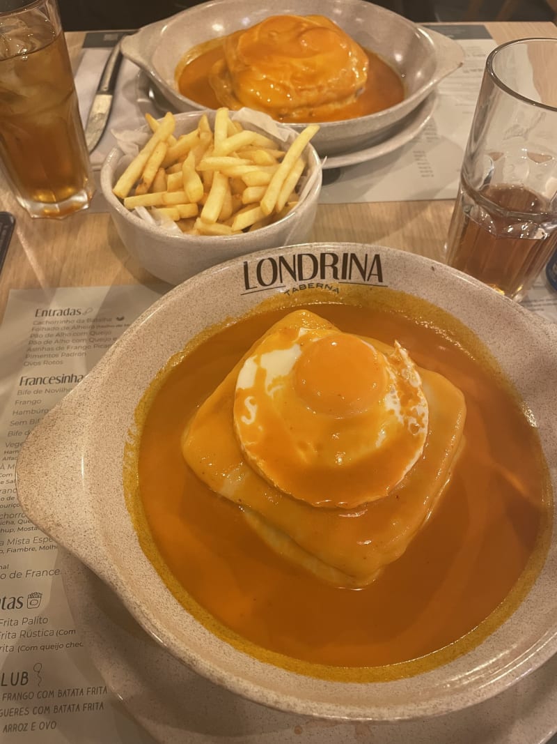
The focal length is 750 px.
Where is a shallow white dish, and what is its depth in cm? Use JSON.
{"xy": [330, 162], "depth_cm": 52.3}
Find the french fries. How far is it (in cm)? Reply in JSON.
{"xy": [214, 176], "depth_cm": 45.8}
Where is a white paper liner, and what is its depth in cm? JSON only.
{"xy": [247, 121], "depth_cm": 49.5}
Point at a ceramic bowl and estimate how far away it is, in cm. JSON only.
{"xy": [206, 247], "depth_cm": 42.9}
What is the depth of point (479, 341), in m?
0.423
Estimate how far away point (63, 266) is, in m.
0.503
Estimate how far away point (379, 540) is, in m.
0.358
